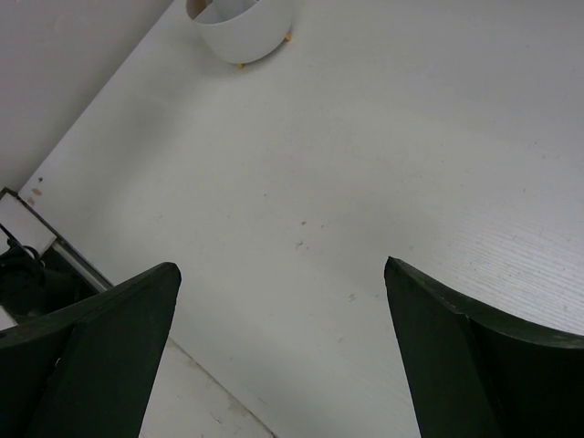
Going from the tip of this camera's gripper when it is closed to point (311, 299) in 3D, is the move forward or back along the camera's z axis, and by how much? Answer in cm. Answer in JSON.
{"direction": "forward", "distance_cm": 25.3}

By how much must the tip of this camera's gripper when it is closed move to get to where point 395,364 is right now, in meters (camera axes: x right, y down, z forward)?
(0.104, 0.120, 0.201)

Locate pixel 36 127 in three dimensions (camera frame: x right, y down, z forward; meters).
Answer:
(-0.477, -0.175, 0.662)

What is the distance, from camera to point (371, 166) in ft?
1.444

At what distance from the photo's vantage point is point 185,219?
503 millimetres

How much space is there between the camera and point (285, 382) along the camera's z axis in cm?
37.7

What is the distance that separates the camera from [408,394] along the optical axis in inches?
13.25

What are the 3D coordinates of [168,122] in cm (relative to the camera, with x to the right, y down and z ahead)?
(-20.7, -16.3, 59.3)

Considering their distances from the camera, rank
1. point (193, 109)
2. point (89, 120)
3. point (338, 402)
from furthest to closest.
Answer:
1. point (89, 120)
2. point (193, 109)
3. point (338, 402)

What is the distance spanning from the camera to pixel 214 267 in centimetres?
45.9

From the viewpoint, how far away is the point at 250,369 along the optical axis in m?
0.395

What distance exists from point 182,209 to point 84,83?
0.399m

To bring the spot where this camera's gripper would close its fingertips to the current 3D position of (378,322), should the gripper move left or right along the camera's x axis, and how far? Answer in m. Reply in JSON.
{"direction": "right", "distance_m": 0.092}

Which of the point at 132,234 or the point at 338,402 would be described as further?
the point at 132,234

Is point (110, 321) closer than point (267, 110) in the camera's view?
Yes

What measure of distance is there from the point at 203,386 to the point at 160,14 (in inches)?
28.92

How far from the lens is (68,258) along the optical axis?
1.804 feet

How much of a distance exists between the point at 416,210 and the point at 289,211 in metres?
0.151

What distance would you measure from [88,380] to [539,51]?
1.772 feet

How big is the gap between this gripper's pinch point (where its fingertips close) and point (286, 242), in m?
0.290

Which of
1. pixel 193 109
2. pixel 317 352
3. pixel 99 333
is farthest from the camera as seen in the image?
pixel 193 109

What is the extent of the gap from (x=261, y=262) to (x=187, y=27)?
0.509 meters

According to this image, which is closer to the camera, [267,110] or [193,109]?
[267,110]

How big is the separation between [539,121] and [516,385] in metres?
0.430

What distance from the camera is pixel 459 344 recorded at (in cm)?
8.2

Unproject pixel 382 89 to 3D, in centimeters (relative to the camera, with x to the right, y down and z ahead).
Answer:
(11.8, -17.5, 47.8)

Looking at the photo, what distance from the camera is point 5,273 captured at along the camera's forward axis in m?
0.403
